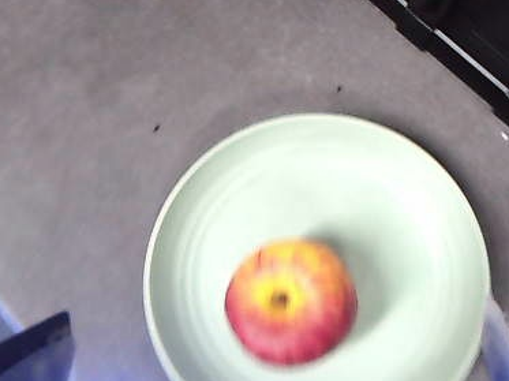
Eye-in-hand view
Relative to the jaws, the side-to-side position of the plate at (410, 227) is 7.7 cm to the right.
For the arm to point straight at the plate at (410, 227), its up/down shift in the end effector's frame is 7.1 cm down.
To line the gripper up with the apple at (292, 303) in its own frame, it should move 0.5 cm to the right and 8.4 cm down.
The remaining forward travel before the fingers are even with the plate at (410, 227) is 22.6 cm.
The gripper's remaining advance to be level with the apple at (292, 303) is 15.7 cm.
